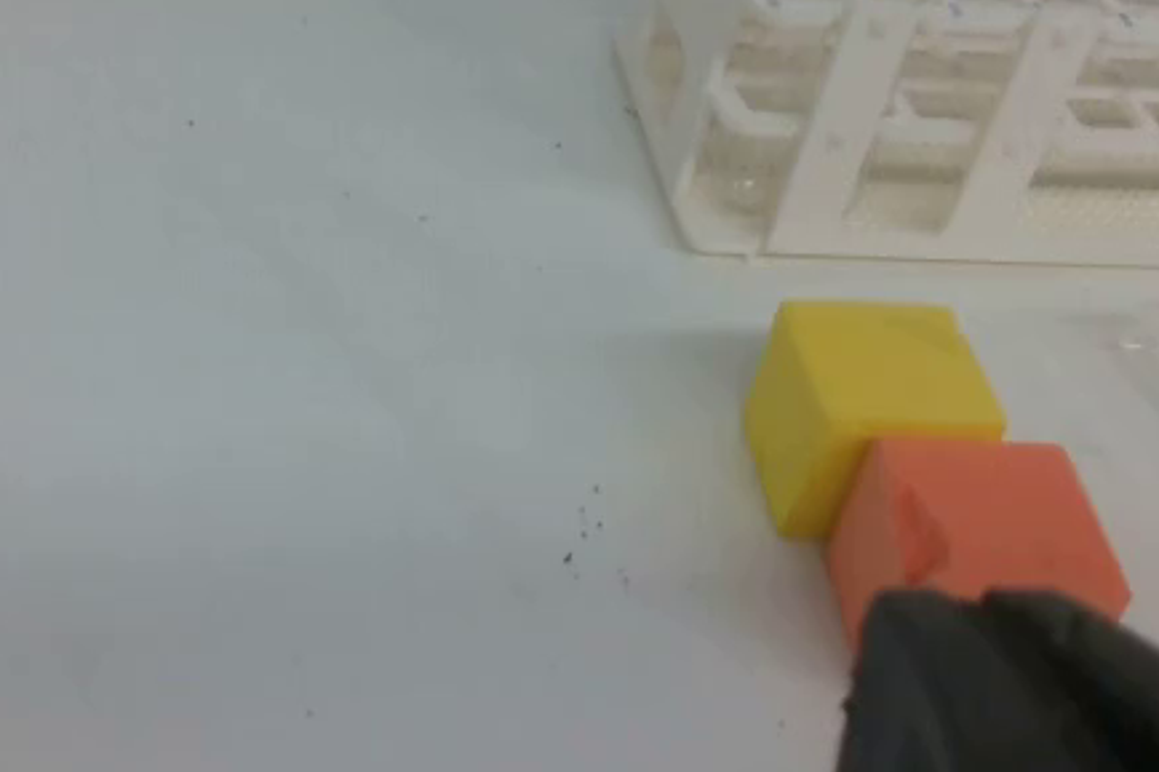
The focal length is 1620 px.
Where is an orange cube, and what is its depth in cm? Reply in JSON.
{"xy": [973, 516], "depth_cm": 26.4}
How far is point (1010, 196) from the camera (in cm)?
37.7
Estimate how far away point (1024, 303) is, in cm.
36.4
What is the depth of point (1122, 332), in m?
0.361
